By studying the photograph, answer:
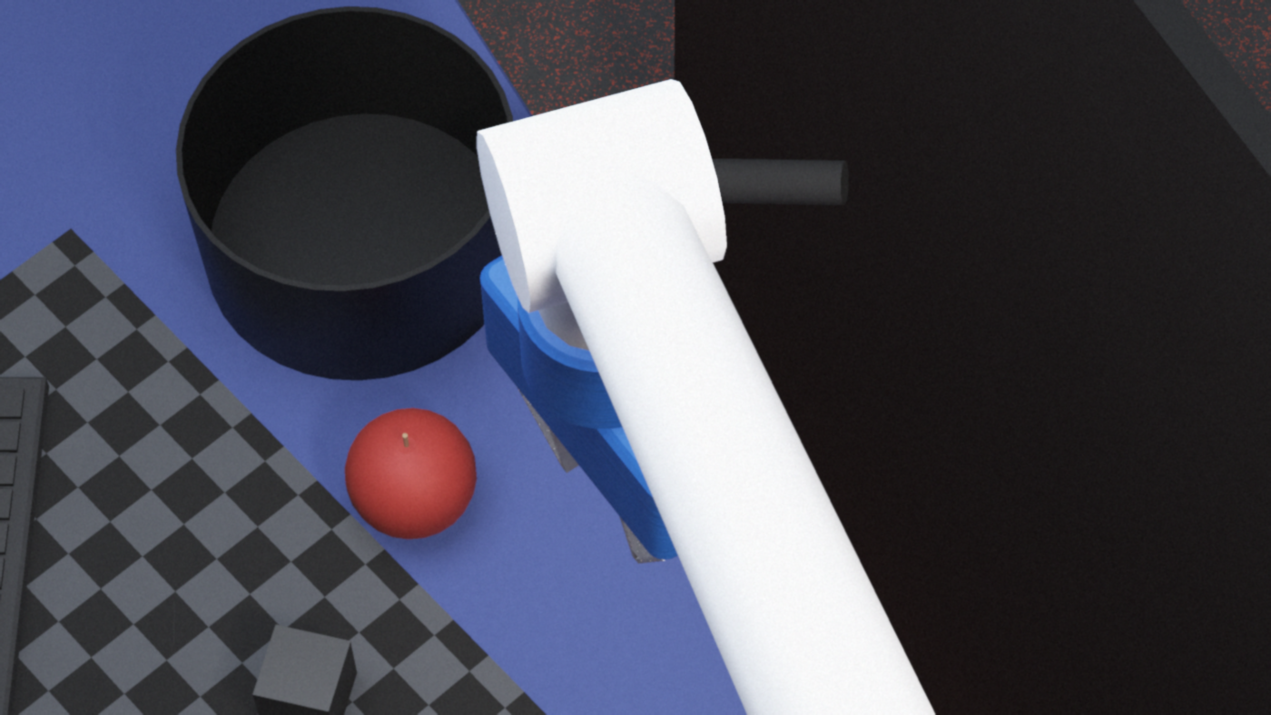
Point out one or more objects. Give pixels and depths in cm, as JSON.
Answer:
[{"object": "cube", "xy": [305, 674], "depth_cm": 151.4}]

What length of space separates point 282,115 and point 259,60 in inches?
2.20

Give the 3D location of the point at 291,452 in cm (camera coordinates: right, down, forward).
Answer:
(-17.4, 4.8, 161.6)

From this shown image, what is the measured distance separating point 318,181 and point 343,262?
5.3 centimetres

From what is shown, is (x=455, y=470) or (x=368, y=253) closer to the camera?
(x=455, y=470)

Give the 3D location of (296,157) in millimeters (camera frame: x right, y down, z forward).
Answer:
(-181, -107, 1699)

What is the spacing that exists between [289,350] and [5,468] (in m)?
0.153

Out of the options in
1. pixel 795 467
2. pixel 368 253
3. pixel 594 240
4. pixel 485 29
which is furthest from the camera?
pixel 485 29

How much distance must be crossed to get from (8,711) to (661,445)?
2.001ft

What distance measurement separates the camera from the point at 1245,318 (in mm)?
1611

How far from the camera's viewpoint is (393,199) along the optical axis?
5.529 ft

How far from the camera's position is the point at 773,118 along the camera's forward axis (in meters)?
2.158

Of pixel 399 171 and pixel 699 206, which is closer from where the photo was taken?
pixel 699 206

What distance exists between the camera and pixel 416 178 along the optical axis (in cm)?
169.2

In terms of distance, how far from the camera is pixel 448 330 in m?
1.622

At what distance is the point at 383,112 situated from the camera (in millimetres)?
1709

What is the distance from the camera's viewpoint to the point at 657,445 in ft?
3.385

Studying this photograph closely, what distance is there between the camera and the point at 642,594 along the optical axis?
5.168 ft
